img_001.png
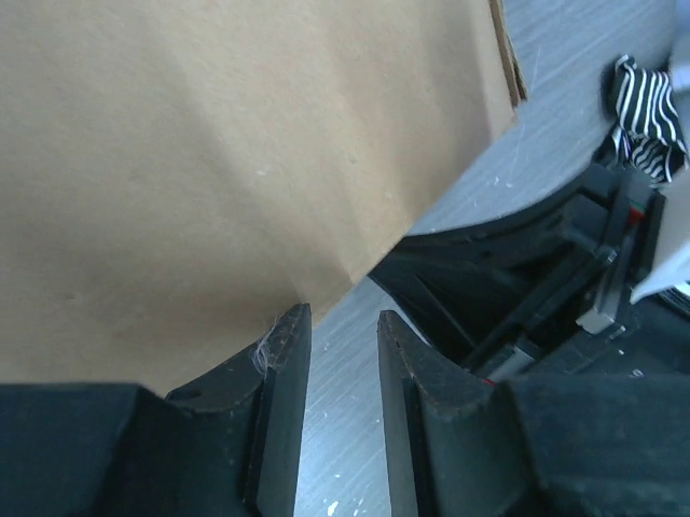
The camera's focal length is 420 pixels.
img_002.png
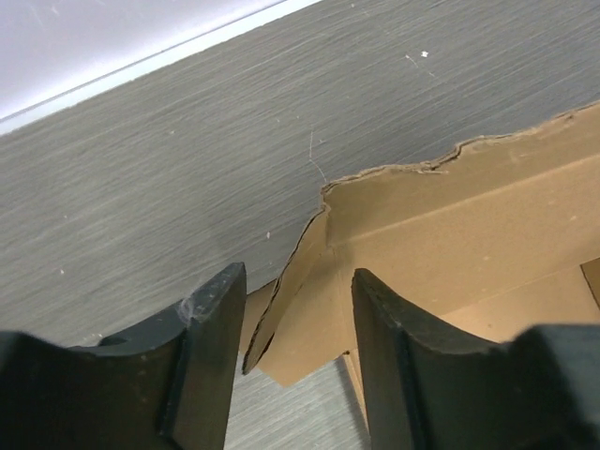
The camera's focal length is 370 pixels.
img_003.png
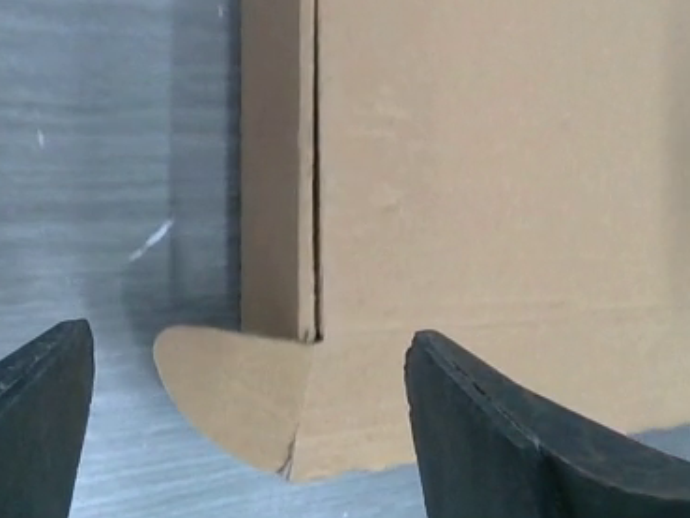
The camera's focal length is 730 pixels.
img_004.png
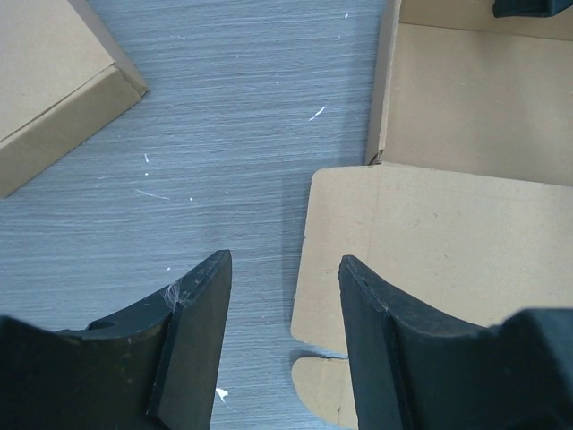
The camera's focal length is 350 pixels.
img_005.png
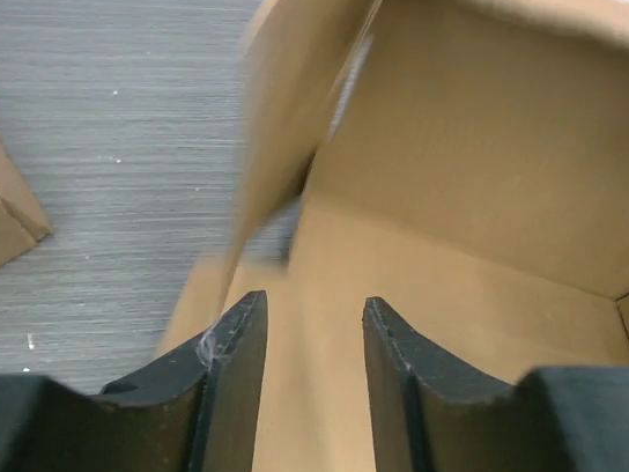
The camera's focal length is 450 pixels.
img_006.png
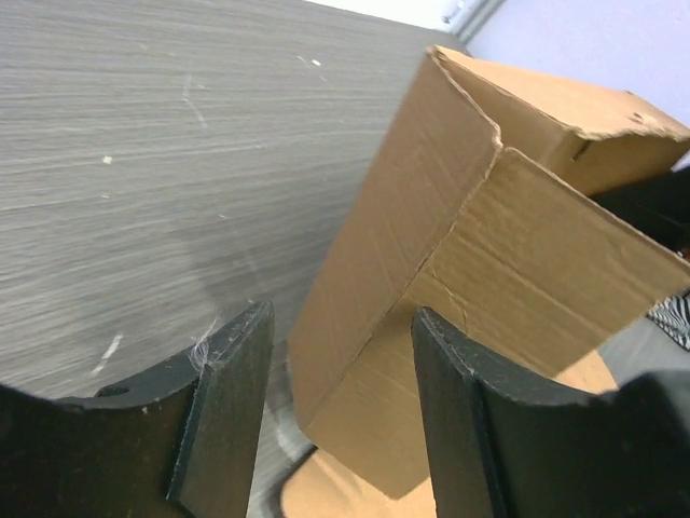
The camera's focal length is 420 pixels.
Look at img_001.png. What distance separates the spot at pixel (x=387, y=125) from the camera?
About 5.9 in.

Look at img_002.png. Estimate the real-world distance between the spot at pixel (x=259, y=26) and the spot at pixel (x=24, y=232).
Roughly 12.6 in in a straight line.

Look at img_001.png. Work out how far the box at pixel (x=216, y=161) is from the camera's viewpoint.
4.8 in.

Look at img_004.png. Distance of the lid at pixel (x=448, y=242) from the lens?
Looks like 12.0 in.

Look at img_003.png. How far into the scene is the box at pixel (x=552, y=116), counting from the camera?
It's roughly 11.2 in from the lens.

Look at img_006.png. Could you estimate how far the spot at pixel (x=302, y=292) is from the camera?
Approximately 11.3 in.

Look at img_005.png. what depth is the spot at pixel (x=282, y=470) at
I'd estimate 10.0 in.

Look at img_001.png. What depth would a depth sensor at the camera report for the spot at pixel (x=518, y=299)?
Approximately 6.4 in.

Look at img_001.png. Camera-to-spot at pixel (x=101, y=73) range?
4.0 in from the camera.

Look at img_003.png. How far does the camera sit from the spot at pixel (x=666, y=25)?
Maybe 12.3 in.

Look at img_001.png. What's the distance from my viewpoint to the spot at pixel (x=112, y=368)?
4.8 in from the camera.

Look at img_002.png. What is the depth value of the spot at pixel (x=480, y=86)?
Roughly 15.6 in from the viewpoint.

